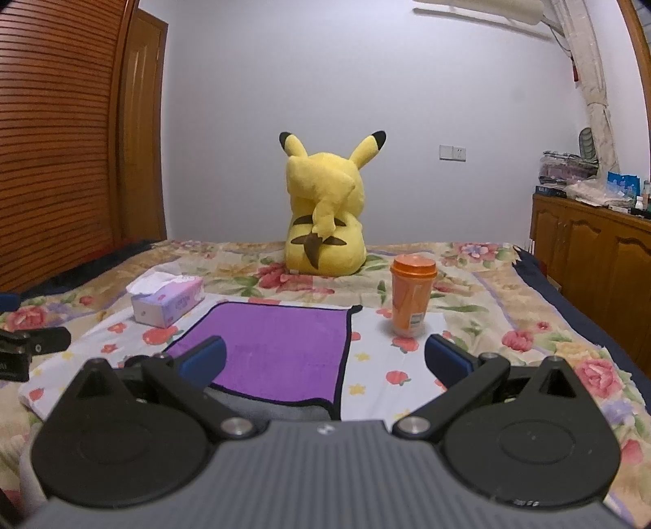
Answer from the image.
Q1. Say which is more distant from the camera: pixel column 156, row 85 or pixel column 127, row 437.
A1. pixel column 156, row 85

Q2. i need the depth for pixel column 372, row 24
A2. 143 centimetres

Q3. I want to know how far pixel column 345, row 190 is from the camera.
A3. 79 centimetres

